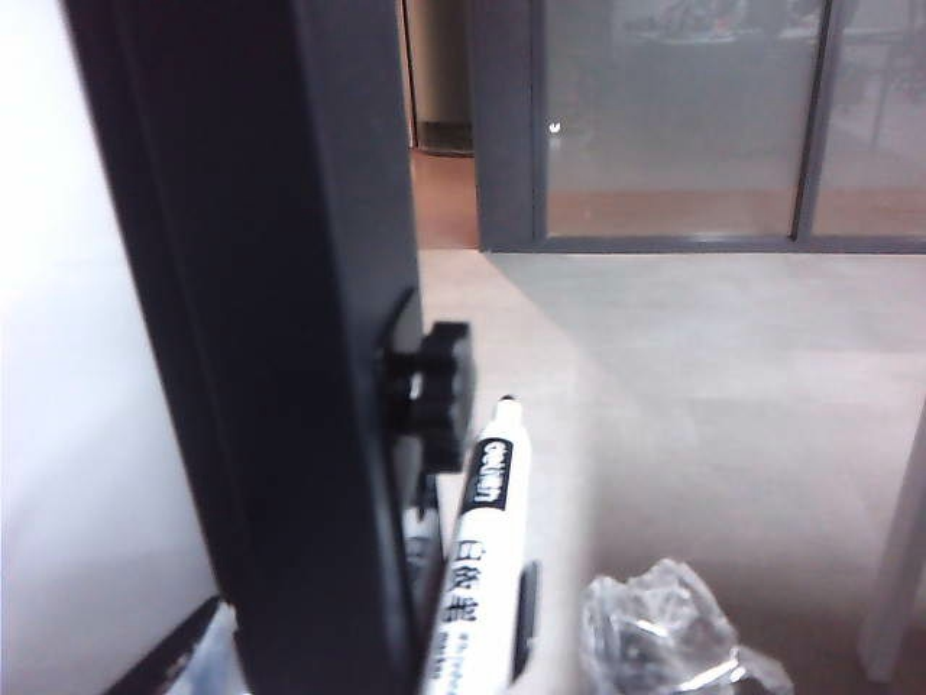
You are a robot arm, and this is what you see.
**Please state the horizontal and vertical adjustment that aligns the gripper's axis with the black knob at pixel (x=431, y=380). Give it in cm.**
right 0.3 cm / up 2.8 cm

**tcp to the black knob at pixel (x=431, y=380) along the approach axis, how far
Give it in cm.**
around 1.6 cm

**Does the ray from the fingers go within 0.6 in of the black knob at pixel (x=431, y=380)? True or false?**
false

